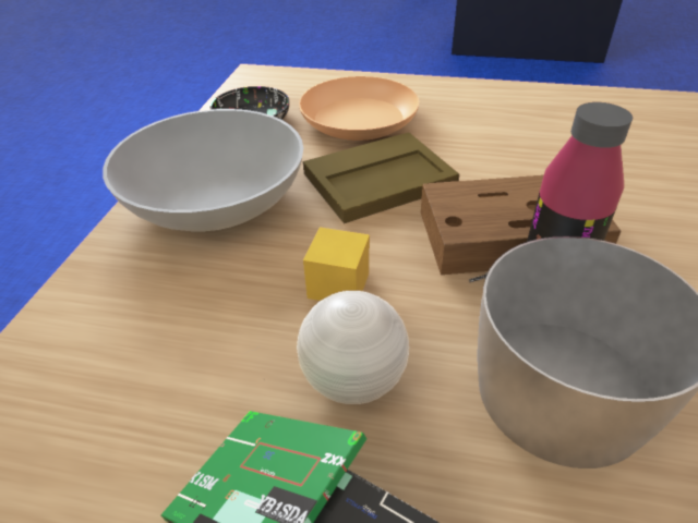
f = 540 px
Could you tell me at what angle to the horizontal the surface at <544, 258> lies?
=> 87 degrees
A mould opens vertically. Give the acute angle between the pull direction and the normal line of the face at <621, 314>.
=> 83 degrees
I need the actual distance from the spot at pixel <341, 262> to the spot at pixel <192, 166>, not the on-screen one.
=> 23 centimetres
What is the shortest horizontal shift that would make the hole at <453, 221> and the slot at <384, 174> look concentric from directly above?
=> 11 centimetres
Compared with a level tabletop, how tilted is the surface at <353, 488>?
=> 0 degrees
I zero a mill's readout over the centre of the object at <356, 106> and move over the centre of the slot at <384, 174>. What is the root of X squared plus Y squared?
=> 14 centimetres
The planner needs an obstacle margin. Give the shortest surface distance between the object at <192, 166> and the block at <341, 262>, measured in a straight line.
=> 5 centimetres
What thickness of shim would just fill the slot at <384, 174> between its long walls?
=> 4 centimetres
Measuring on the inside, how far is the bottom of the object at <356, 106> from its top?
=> 2 centimetres
